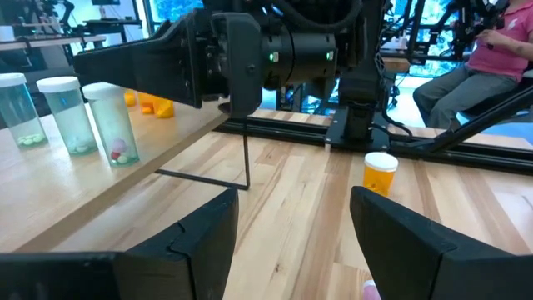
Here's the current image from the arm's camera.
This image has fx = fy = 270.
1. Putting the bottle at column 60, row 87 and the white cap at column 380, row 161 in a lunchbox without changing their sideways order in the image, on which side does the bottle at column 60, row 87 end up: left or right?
Left.
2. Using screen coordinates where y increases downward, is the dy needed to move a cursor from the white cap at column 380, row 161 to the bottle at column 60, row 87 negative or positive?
Negative.
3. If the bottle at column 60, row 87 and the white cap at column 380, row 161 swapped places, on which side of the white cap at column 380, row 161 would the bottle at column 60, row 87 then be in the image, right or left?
Right.
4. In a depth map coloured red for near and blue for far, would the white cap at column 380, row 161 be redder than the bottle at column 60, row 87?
No.
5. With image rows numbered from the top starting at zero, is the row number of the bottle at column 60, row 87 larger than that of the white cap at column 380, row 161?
No.
